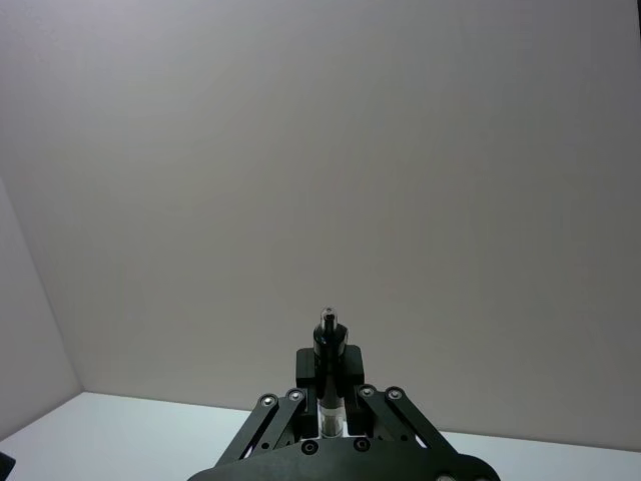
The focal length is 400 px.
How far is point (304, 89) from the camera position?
1.409 feet

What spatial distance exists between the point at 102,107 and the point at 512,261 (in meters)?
0.57

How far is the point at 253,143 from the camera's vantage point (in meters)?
0.48

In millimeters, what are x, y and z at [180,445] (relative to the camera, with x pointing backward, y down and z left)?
(-562, 294, 198)

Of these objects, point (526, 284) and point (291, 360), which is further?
point (291, 360)

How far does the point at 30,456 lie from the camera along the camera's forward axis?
24.34 inches

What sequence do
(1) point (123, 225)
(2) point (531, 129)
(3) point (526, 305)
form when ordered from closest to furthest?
1. (2) point (531, 129)
2. (3) point (526, 305)
3. (1) point (123, 225)

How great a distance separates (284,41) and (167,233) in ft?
1.05

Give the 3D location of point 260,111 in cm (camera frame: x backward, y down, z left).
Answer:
(-46.0, -15.1, 6.7)

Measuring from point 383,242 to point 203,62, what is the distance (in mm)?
302

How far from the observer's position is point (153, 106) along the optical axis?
20.41 inches

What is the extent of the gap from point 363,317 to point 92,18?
528 mm

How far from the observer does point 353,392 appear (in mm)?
155

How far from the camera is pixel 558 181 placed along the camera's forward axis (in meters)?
0.35

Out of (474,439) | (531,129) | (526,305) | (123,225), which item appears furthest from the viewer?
(123,225)

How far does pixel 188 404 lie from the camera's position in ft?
2.21

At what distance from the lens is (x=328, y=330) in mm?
155

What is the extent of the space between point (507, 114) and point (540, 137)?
0.04 m

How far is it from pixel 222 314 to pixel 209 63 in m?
0.34

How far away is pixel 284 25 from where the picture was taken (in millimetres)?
417

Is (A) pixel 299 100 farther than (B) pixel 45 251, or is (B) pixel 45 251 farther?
(B) pixel 45 251

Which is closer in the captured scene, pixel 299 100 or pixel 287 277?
pixel 299 100

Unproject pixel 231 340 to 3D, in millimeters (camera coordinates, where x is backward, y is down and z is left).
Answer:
(-591, 149, 130)
